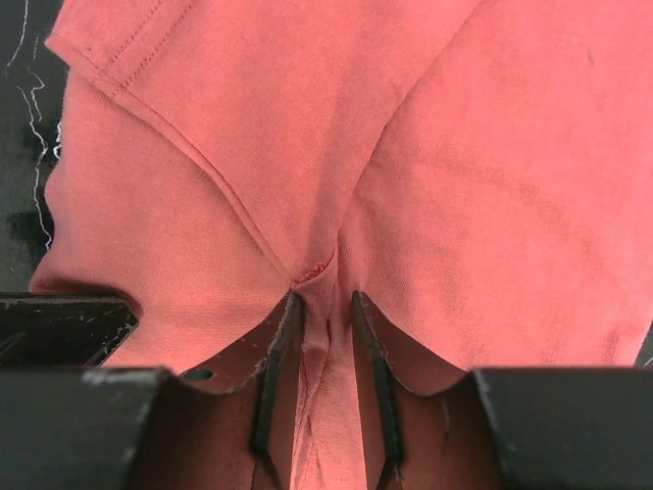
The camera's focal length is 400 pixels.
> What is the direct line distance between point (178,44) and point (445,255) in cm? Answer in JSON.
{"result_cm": 11.2}
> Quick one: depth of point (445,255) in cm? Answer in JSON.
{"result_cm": 14.3}
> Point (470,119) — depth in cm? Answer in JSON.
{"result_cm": 13.7}
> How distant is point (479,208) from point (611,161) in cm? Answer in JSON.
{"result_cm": 4.9}
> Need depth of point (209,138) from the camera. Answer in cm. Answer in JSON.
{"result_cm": 12.6}
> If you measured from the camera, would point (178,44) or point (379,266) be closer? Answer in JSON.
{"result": "point (178,44)"}
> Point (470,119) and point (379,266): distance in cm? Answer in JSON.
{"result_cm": 6.0}
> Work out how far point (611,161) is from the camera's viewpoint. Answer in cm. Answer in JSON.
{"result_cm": 13.8}
